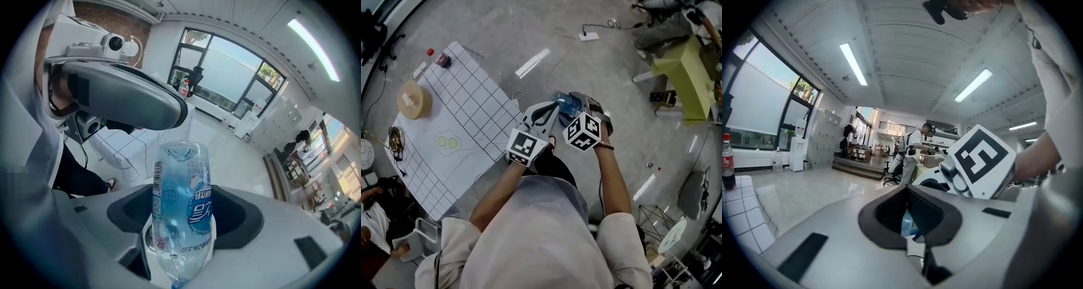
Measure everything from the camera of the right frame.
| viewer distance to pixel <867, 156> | 155.2 inches. |
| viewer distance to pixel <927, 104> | 117.8 inches. |
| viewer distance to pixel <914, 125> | 199.2 inches. |
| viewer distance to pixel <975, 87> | 49.2 inches. |
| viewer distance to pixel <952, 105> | 105.9 inches. |
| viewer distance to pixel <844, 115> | 133.0 inches. |
